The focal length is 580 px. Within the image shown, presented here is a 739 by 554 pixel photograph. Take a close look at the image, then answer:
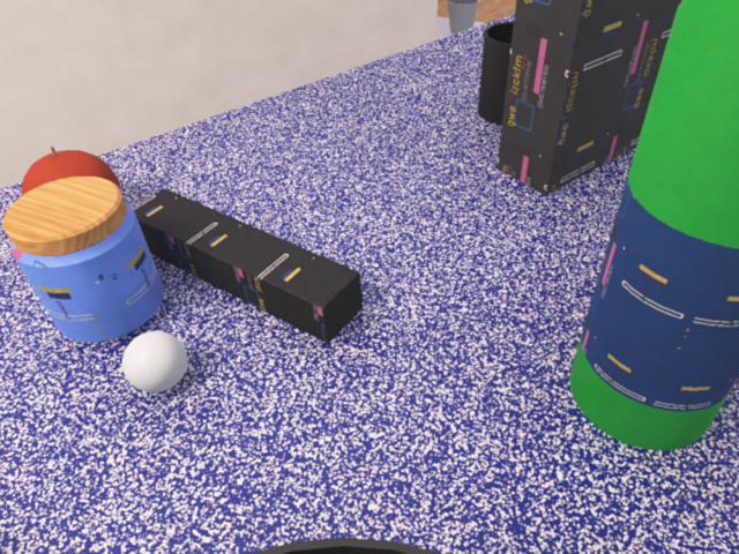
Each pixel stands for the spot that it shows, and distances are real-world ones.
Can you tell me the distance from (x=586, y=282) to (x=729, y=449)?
0.15m

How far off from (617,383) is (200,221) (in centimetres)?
33.0

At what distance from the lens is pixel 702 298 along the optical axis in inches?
10.30

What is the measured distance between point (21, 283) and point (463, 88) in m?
0.52

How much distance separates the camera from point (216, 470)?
34.9 centimetres

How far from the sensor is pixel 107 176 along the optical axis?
1.653 feet

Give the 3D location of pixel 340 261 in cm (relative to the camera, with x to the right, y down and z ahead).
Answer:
(-2.4, -1.3, 48.4)

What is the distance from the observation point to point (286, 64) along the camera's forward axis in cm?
104.7

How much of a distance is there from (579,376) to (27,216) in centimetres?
36.7

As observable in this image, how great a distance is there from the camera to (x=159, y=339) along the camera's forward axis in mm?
377

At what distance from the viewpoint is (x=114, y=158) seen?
24.62 inches

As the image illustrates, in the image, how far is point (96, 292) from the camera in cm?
39.5

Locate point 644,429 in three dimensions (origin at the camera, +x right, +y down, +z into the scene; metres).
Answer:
(0.160, 0.089, 0.332)

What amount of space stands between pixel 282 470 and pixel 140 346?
11.9 centimetres

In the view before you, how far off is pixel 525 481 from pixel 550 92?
0.32 meters

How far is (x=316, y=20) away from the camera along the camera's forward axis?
1.04 meters

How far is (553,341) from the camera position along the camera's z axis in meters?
0.41

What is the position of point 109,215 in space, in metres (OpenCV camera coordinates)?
(-0.168, -0.040, 0.382)

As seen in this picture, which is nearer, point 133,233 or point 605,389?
point 605,389
